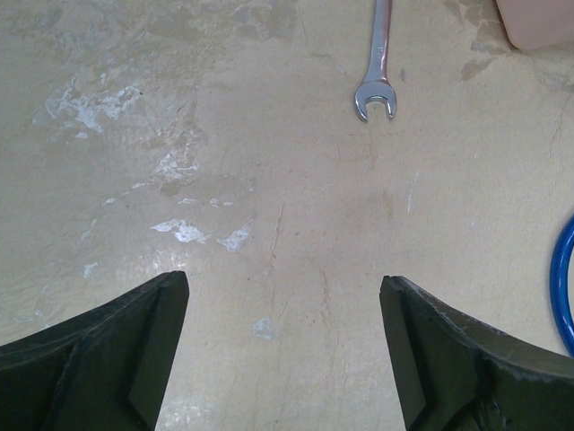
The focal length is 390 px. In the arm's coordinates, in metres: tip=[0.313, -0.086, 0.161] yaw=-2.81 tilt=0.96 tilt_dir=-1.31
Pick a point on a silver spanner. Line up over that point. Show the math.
Silver spanner: at (375, 90)
Spot straight below the gripper: (270, 273)
Offset right in the image ≈ 0.082 m
Offset up in the image ≈ 0.147 m
Image right, in the arm's axes = (cos(yaw), sin(yaw)) = (cos(-2.81), sin(-2.81)) = (-0.946, -0.326)
Image up, in the arm's axes = (-sin(yaw), cos(yaw)) = (0.326, -0.946)
Move = offset right * image right + offset up * image up = 0.082 * (-0.946, -0.326) + 0.147 * (0.326, -0.946) = (-0.030, -0.166) m
New position = tip + move = (0.313, -0.086) + (-0.030, -0.166) = (0.283, -0.252) m
Distance to move = sqrt((-0.030)^2 + (-0.166)^2) = 0.169 m
Already lined up (within 0.02 m)? 0.169 >= 0.02, so no
